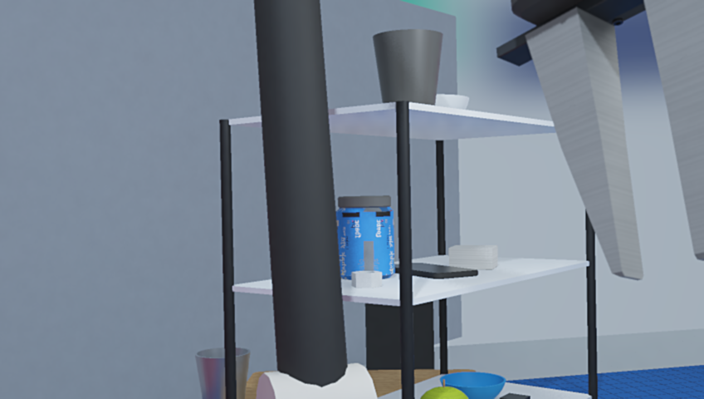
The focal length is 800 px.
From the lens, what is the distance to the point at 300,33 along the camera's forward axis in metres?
0.745

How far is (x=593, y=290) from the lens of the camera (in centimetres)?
122.1

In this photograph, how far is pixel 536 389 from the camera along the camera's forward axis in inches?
50.05

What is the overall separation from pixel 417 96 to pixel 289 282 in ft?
1.208

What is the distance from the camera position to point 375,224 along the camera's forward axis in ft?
3.340

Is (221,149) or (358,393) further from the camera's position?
(221,149)

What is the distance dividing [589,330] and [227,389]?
0.567 metres

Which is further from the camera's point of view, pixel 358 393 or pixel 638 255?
pixel 358 393

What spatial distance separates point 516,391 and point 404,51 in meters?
0.591

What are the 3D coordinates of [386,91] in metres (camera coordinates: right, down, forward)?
(0.043, -0.136, 1.004)

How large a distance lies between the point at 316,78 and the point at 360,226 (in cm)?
30.9

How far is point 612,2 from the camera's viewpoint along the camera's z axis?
13.62 inches

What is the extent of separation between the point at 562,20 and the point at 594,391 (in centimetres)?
98.4

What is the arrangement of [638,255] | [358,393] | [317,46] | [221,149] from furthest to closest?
[221,149] → [317,46] → [358,393] → [638,255]

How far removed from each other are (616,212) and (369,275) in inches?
24.72

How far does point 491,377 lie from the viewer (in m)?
1.237

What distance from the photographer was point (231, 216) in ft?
3.254

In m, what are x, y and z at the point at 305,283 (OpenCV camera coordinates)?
(-0.041, 0.075, 0.710)

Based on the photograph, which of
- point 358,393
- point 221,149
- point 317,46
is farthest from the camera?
point 221,149

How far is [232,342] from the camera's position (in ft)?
3.253

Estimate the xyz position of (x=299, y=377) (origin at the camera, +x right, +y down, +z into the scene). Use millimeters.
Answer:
(-46, 155, 700)

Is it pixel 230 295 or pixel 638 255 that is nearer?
pixel 638 255

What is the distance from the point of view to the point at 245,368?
1.195 m
